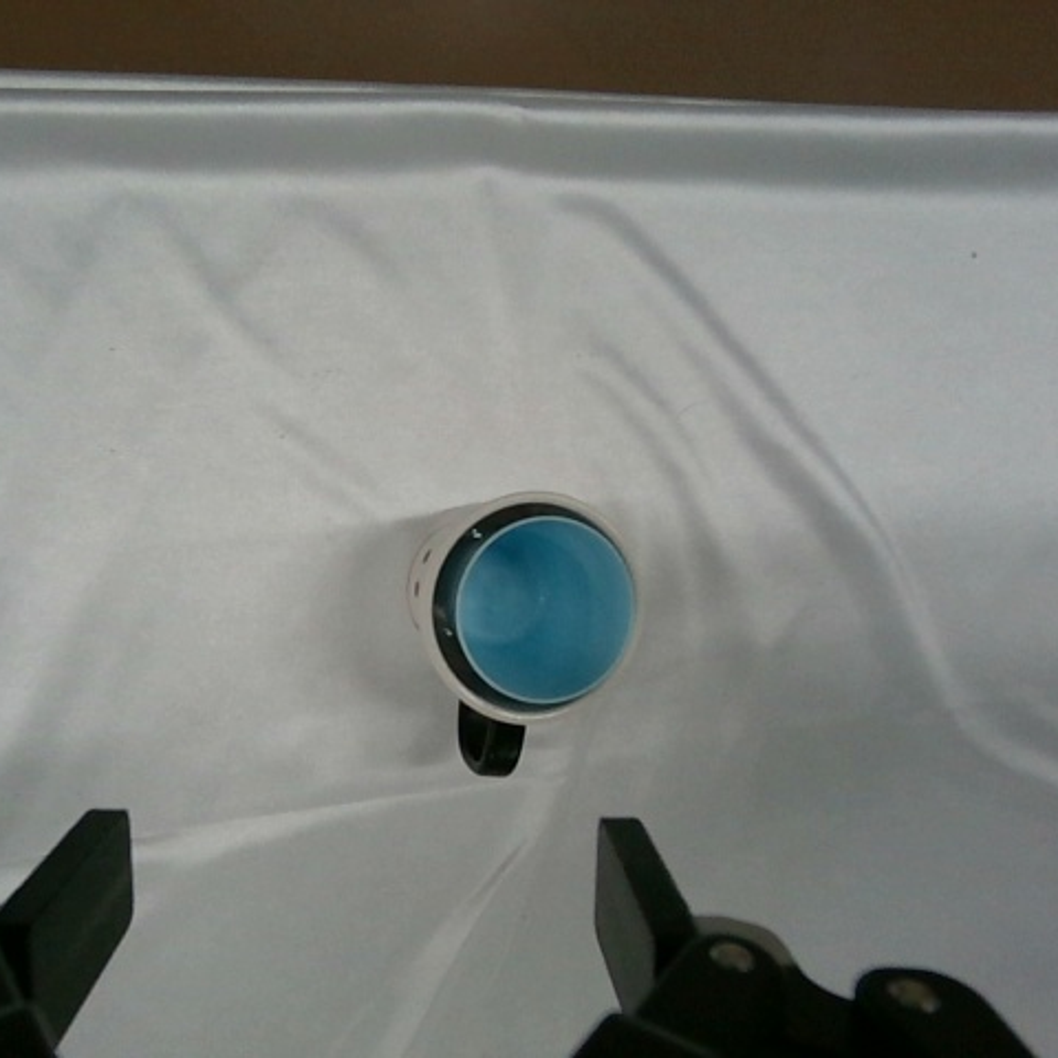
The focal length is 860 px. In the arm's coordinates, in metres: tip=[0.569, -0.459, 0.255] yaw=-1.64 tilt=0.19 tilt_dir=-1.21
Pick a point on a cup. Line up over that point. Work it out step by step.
Cup: at (523, 596)
Going straight down, the gripper lands at: (308, 663)
Offset right in the picture: about 0.105 m
Offset up in the picture: about 0.030 m
Picture right, in the arm's axes = (cos(yaw), sin(yaw)) = (cos(-1.64), sin(-1.64)) = (-0.069, -0.998)
Picture up, in the arm's axes = (-sin(yaw), cos(yaw)) = (0.998, -0.069)
Move = offset right * picture right + offset up * picture up = 0.105 * (-0.069, -0.998) + 0.030 * (0.998, -0.069) = (0.023, -0.107) m
New position = tip + move = (0.569, -0.459) + (0.023, -0.107) = (0.592, -0.566) m
Length of the move = sqrt(0.023^2 + (-0.107)^2) = 0.109 m
Already lined up (within 0.02 m)? 0.109 >= 0.02, so no
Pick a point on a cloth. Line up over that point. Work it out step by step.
Cloth: at (111, 375)
Going straight down, the gripper lands at: (308, 663)
Offset right in the picture: about -0.089 m
Offset up in the picture: about 0.138 m
Picture right, in the arm's axes = (cos(yaw), sin(yaw)) = (cos(-1.64), sin(-1.64)) = (-0.069, -0.998)
Picture up, in the arm's axes = (-sin(yaw), cos(yaw)) = (0.998, -0.069)
Move = offset right * picture right + offset up * picture up = -0.089 * (-0.069, -0.998) + 0.138 * (0.998, -0.069) = (0.144, 0.079) m
New position = tip + move = (0.569, -0.459) + (0.144, 0.079) = (0.713, -0.380) m
Length of the move = sqrt(0.144^2 + 0.079^2) = 0.164 m
Already lined up (within 0.02 m)? 0.164 >= 0.02, so no
